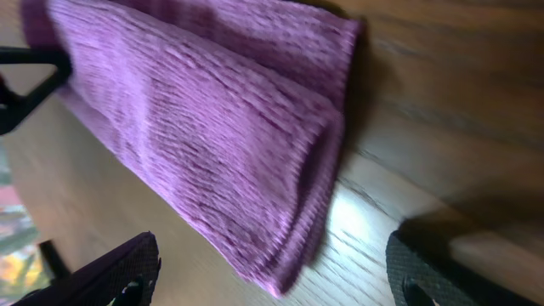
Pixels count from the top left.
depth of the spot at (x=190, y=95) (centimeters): 12.1
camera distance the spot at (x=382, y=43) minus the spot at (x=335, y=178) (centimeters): -2.0
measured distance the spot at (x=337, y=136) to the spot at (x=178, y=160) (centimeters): 8.2
